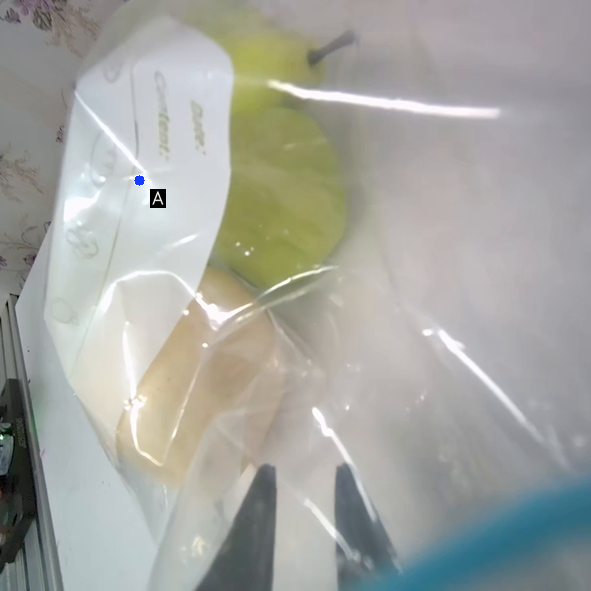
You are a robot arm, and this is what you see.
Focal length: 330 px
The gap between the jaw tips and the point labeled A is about 11.1 centimetres.
